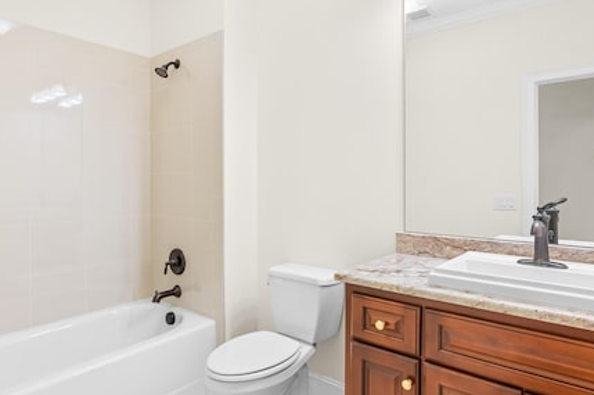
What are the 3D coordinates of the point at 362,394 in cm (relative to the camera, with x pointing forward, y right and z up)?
(134, 22, -67)

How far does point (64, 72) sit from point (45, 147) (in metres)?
0.47

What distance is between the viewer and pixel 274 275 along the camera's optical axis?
2.06 metres

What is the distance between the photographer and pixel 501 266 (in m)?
1.35

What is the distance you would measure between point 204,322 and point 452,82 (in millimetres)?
1842

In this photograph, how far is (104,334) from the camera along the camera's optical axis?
240 cm

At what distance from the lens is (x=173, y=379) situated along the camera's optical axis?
2090mm

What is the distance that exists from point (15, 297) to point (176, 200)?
100 centimetres

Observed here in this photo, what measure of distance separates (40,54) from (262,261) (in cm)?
176

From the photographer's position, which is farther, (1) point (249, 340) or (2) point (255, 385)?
(1) point (249, 340)

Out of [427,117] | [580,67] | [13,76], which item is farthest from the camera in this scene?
[13,76]

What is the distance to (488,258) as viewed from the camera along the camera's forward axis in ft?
4.74

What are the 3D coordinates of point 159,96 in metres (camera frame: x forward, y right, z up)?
(2.63, -0.95, 0.70)

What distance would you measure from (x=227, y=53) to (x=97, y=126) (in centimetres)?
96

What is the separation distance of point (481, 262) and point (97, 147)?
2.25m

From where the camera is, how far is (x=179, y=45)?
246 cm

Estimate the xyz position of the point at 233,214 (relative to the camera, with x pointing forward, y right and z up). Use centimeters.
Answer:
(230, -38, -10)

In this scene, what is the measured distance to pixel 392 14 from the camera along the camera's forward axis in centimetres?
182

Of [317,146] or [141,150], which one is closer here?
[317,146]

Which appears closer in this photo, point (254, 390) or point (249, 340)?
point (254, 390)

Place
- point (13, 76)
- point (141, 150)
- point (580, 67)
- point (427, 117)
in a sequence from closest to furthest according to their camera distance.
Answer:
point (580, 67), point (427, 117), point (13, 76), point (141, 150)

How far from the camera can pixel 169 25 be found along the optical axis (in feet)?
8.26

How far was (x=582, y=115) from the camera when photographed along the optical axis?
54.7 inches
